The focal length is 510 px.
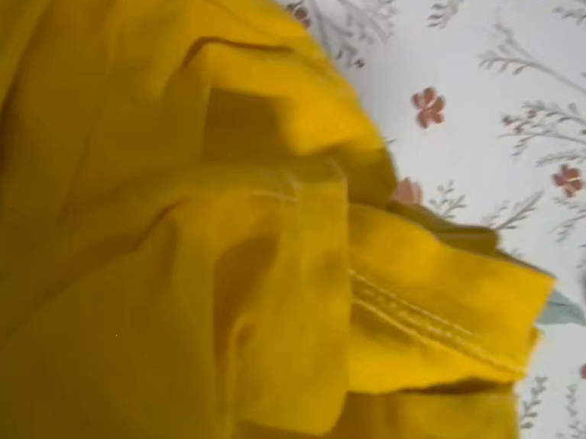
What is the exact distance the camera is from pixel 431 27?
0.252 m

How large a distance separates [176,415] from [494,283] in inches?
4.46

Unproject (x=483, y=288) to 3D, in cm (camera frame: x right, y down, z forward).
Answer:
(5.1, 1.7, 17.1)

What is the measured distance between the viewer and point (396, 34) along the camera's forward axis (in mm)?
246

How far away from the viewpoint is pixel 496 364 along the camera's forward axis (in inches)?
6.71

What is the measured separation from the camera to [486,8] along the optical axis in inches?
10.36

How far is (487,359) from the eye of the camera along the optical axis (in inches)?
6.65

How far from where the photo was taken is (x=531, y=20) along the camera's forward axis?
0.272 m

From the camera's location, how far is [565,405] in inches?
10.88

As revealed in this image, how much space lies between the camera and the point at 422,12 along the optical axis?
0.251m

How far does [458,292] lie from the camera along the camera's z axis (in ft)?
0.553

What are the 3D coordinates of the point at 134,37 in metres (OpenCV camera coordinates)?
(-0.050, -0.054, 0.152)

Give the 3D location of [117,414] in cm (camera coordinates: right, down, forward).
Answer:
(-2.9, 3.0, 8.3)
